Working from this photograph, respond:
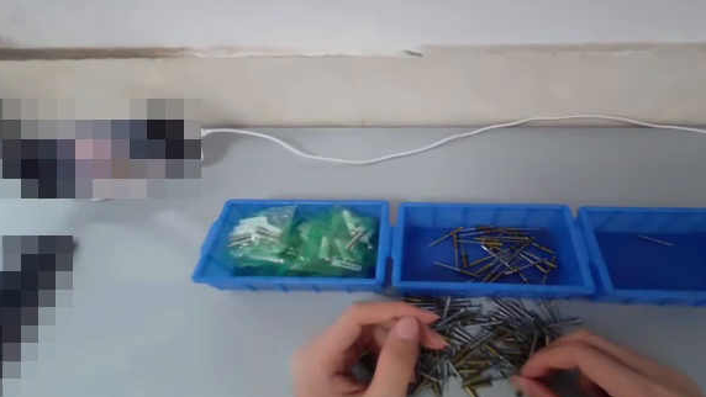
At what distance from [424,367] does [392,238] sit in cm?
12.2

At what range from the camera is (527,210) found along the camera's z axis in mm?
318

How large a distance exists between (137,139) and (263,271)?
0.239m

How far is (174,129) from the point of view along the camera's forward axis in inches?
17.63

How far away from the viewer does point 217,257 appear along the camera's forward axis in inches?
13.29

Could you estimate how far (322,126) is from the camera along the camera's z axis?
471mm

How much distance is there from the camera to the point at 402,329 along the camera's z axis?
0.762 feet

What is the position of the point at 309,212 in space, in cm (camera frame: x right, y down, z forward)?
(-3.6, 1.5, 34.7)

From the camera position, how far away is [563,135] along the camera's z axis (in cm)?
42.8

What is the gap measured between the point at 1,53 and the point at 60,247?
28.2 cm

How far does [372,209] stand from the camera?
1.118 ft

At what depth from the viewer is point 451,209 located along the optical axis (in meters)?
0.337

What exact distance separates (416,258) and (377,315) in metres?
0.121

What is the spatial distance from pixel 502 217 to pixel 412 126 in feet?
0.662

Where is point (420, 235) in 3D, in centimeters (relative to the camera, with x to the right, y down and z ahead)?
(6.4, 4.5, 35.8)

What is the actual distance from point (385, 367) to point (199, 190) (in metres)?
0.337

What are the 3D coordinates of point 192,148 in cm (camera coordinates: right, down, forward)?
(-17.9, -7.7, 46.1)

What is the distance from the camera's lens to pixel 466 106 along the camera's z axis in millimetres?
422
